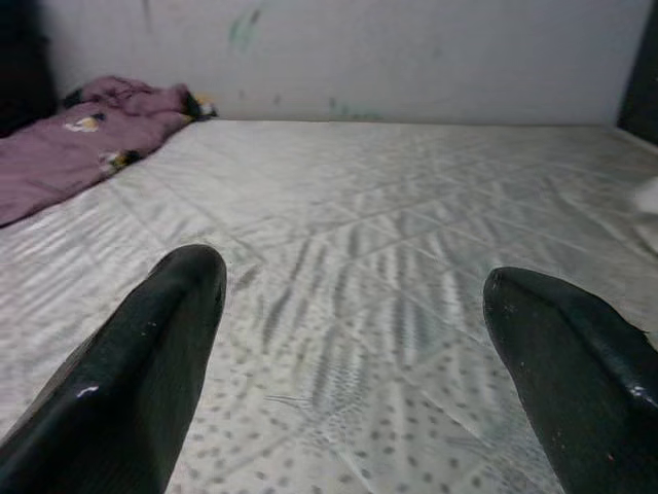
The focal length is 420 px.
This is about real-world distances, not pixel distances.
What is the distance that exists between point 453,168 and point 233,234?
0.532 m

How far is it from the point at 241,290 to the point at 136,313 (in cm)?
46.4

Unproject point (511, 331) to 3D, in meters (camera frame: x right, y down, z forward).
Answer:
(0.040, 0.019, 0.091)

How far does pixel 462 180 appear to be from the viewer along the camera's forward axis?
0.860 meters

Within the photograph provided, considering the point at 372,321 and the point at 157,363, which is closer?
the point at 157,363

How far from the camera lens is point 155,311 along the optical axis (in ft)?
0.227

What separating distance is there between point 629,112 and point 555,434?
1.393 meters

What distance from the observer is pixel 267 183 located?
2.804 feet

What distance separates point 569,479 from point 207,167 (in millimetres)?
972

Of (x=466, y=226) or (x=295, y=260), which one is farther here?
(x=466, y=226)

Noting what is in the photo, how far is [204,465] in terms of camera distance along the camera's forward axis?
0.318 m

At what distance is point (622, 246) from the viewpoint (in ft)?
2.019

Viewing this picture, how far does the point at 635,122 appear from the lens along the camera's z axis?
1.118m

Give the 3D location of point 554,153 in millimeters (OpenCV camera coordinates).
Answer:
(550, -224, 1015)

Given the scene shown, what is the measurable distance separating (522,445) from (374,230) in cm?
39.0

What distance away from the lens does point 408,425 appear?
0.348 metres

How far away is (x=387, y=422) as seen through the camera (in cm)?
35.1

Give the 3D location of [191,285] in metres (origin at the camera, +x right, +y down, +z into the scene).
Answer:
(-0.027, 0.008, 0.081)

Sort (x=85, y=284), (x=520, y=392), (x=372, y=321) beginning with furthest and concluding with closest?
1. (x=85, y=284)
2. (x=372, y=321)
3. (x=520, y=392)

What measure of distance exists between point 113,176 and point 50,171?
0.120 metres

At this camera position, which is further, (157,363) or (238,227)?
(238,227)

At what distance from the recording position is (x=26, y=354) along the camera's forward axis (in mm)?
431

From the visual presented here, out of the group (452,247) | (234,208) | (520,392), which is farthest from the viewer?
(234,208)
